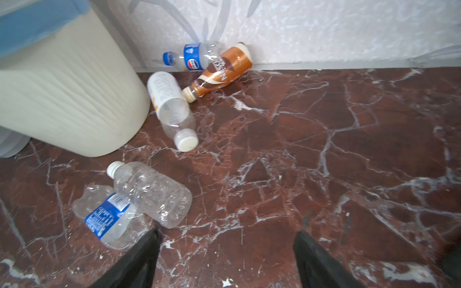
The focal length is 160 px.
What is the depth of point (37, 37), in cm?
19.3
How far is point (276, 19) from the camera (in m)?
0.334
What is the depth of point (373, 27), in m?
0.312
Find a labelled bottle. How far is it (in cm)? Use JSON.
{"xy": [160, 197], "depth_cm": 23.8}
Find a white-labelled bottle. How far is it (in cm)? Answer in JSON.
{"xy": [173, 112], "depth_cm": 30.3}
